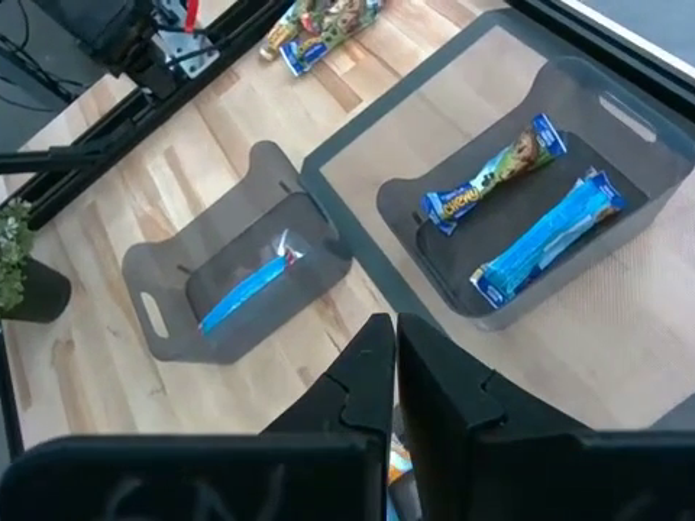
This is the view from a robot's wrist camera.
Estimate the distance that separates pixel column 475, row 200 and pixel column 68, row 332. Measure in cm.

49.3 centimetres

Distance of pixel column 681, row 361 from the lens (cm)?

33.0 centimetres

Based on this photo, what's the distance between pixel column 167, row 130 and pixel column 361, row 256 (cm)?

35.5 centimetres

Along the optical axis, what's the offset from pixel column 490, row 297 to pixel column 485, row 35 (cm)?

11.5 centimetres

